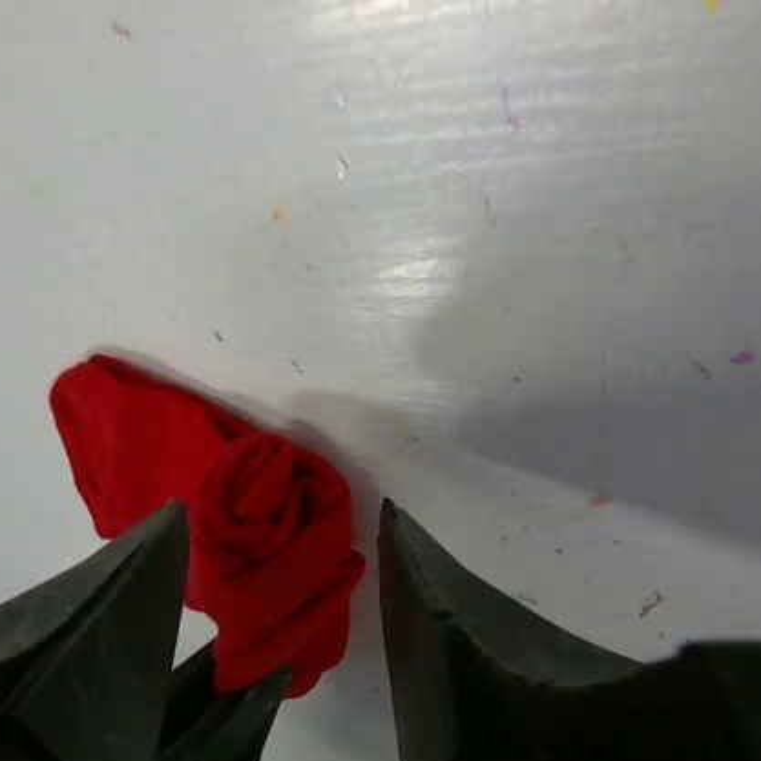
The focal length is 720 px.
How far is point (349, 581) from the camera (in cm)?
18.6
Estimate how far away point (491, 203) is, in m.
0.131
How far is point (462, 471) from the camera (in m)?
0.167
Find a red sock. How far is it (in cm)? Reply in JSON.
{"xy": [278, 566], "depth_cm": 18.0}
